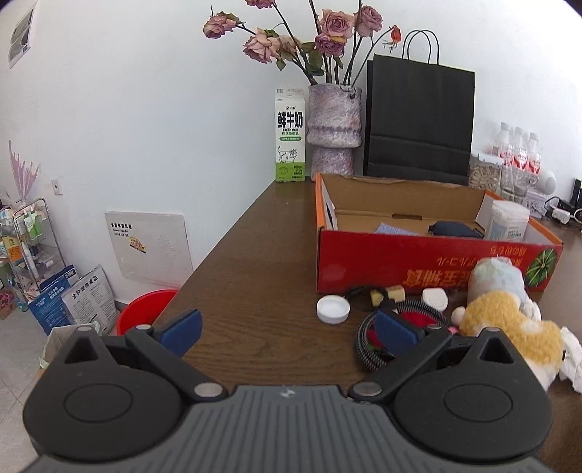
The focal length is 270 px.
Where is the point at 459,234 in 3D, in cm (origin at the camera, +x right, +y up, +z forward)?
(23.4, 1.2, 32.1)

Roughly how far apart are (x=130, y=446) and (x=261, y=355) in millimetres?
173

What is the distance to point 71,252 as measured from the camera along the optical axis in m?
1.136

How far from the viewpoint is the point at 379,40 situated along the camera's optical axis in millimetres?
524

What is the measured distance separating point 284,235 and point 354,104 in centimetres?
36.5

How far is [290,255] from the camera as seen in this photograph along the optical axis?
34.1 centimetres

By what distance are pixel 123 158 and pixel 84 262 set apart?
2.312 ft

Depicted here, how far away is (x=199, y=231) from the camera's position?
903mm

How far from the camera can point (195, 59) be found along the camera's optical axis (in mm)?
637

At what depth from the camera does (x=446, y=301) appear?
23.2cm

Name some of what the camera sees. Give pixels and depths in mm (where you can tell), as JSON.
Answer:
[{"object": "red bucket", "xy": [146, 309], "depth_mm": 935}, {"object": "yellow-white plush toy", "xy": [509, 328], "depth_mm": 141}, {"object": "braided cable", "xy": [367, 349]}, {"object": "milk carton", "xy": [290, 140], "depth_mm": 614}, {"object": "purple cloth", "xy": [391, 229]}, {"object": "red cardboard box", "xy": [437, 266], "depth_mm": 237}]

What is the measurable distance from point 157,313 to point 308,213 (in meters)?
0.822

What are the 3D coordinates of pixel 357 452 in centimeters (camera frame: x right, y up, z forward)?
(1.3, -3.9, 3.9)

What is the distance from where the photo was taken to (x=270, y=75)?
0.633m

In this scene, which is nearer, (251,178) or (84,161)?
(251,178)

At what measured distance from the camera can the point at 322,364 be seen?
0.191m

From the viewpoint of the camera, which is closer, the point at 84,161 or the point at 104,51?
the point at 104,51

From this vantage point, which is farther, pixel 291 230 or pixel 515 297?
pixel 291 230
